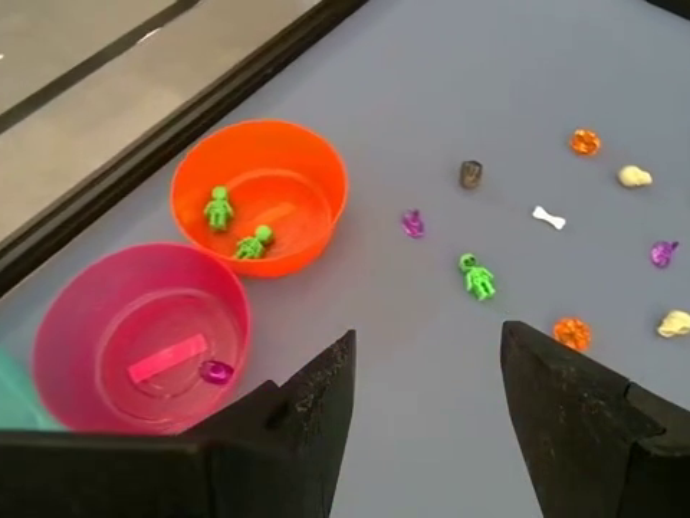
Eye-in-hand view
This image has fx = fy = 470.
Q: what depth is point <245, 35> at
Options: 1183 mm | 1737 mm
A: 1737 mm
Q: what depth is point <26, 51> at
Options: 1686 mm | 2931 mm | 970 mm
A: 1686 mm
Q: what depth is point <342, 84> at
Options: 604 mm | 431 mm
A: 431 mm
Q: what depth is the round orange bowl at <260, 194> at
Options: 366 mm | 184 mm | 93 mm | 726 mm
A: 366 mm
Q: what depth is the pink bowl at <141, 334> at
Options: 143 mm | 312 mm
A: 312 mm
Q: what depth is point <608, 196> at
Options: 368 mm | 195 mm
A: 368 mm
